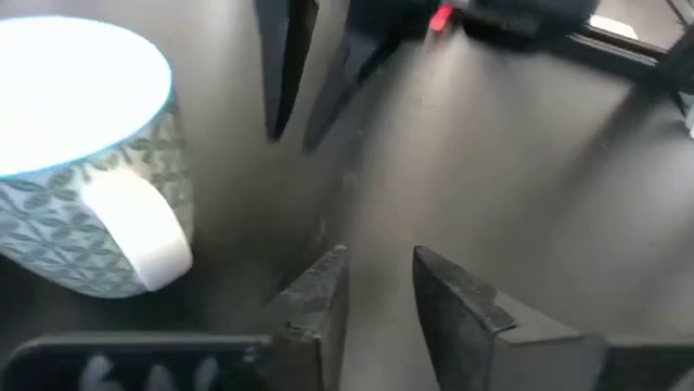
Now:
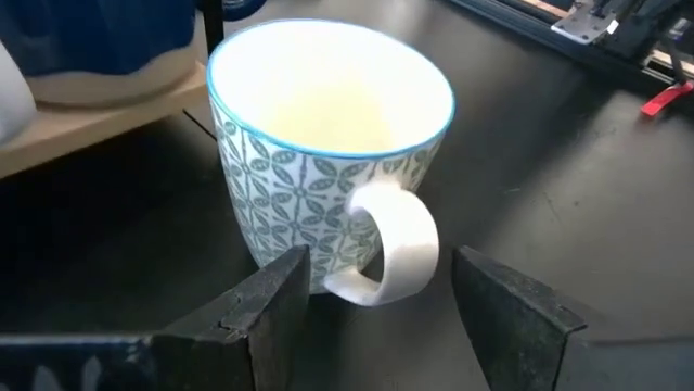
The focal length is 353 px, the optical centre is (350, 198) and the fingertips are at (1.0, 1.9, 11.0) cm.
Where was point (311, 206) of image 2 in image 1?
[48, 223]
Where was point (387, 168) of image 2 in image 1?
[102, 167]
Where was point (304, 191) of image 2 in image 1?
[24, 213]
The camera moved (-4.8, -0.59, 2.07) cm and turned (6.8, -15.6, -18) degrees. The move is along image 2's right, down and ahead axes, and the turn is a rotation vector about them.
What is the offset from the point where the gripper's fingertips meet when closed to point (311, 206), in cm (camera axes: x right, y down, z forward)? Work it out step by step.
In image 1: (48, 223)
Lens distortion: small
With the camera's turn undone = (48, 223) rotated by (-6.8, 15.6, 18) degrees = (184, 191)
Shift in x = 184 − 311 = -127 px
Pixels from centre = 184 − 350 = -166 px
Depth = (focal length × move right − pixels from centre × move ahead) / shift = (353 × (-4.8) − (-166) × 2.07) / (-127) = (-1694.4 − (-343.62)) / (-127) = -1350.78 / (-127) = 10.6 cm
Right of the camera = (x − centre x) × depth / focal length = (311 − 350) × 10.6 / 353 = -1.2 cm
Down from the camera = (y − centre y) × depth / focal length = (206 − 198) × 10.6 / 353 = 0.2 cm
From the fingertips = (right, down, depth) − fingertips = (-1.2, 0.2, 10.6) − (1.0, 1.9, 11.0) = (-2.2, -1.7, -0.4) cm
Between the fingers? maybe
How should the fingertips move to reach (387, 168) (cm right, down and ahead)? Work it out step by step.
In image 1: (102, 167)
Lens distortion: small
With the camera's turn undone = (102, 167) rotated by (-6.8, 15.6, 18) degrees = (238, 159)
Shift in x = 238 − 387 = -149 px
Pixels from centre = 238 − 350 = -112 px
Depth = (focal length × move right − pixels from centre × move ahead) / shift = (353 × (-4.8) − (-112) × 2.07) / (-149) = (-1694.4 − (-231.84)) / (-149) = -1462.56 / (-149) = 9.8 cm
Right of the camera = (x − centre x) × depth / focal length = (387 − 350) × 9.8 / 353 = 1.0 cm
Down from the camera = (y − centre y) × depth / focal length = (168 − 198) × 9.8 / 353 = -0.8 cm
From the fingertips = (right, down, depth) − fingertips = (1.0, -0.8, 9.8) − (1.0, 1.9, 11.0) = (0.0, -2.7, -1.2) cm
Between the fingers? no
